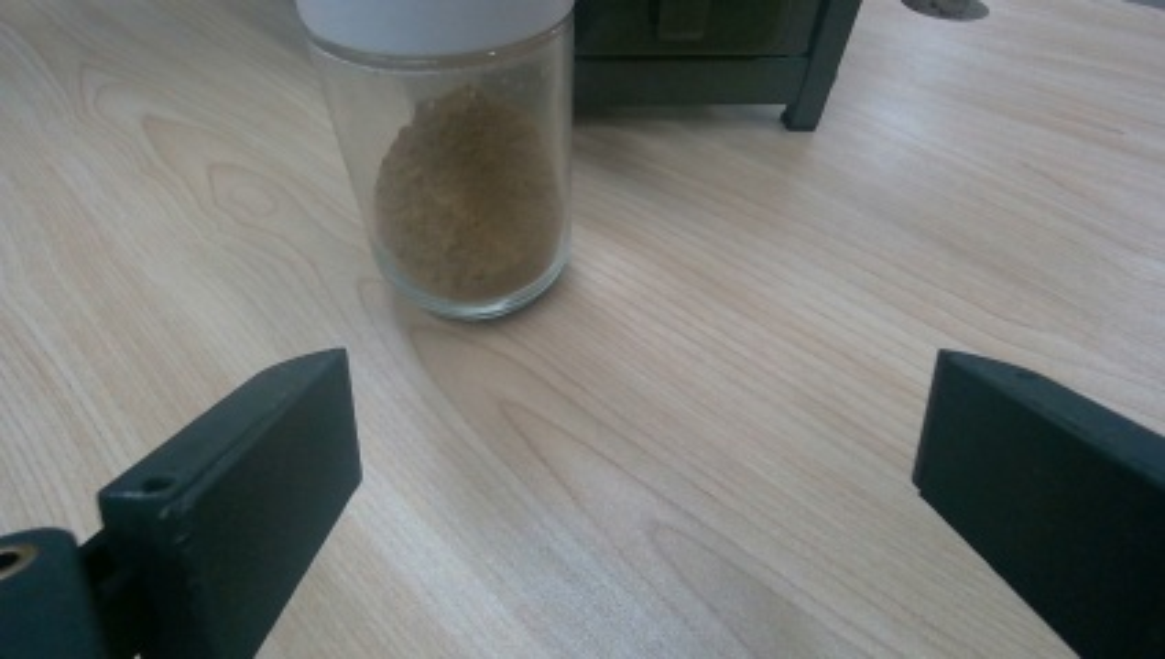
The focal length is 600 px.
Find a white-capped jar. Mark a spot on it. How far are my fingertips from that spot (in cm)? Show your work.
Where the fingertips would meet: pixel (628, 364), depth ~ 11.2 cm
White-capped jar: pixel (468, 177), depth ~ 14.7 cm
Forward = object depth - fingertip depth = 14.7 - 11.2 = 3.5 cm
Right of the fingertips ~ -3.7 cm
Down from the fingertips ~ -4.4 cm
Distance = sqrt(forward**2 + right**2 + down**2) = sqrt(3.5**2 + (-3.7)**2 + (-4.4)**2) = 6.7 cm
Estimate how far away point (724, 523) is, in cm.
14.2
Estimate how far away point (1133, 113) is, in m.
0.281
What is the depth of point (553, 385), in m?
0.169
